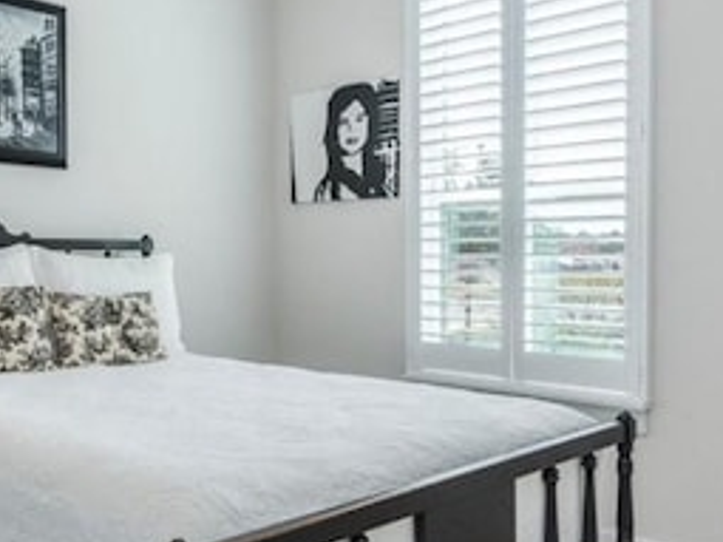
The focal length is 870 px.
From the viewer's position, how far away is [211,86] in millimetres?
3982

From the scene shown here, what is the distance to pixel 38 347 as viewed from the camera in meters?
2.63

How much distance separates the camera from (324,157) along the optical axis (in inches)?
160

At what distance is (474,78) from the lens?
349 cm

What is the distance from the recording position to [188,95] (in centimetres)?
387

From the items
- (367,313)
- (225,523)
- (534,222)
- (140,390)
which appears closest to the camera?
(225,523)

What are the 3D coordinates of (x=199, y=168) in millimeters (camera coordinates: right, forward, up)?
(-764, 3941, 477)

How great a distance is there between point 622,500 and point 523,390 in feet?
3.76

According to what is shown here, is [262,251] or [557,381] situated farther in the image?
[262,251]

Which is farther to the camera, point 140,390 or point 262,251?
point 262,251

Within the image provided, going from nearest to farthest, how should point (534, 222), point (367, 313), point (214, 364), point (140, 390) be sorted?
point (140, 390) → point (214, 364) → point (534, 222) → point (367, 313)

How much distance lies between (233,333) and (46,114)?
1.42 metres

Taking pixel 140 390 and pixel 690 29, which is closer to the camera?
pixel 140 390

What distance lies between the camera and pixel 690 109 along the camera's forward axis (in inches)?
120

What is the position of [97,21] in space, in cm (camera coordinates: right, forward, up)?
(-111, 346, 105)

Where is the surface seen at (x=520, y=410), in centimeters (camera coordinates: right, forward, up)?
(35, 211, -32)

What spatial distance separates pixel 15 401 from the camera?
78.8 inches

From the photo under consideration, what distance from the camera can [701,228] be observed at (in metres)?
3.04

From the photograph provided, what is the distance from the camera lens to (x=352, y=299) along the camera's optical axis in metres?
4.00

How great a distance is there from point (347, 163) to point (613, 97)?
4.07 feet

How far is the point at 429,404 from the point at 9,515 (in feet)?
3.21

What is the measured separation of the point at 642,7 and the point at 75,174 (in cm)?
218

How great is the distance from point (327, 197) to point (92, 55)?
126 cm
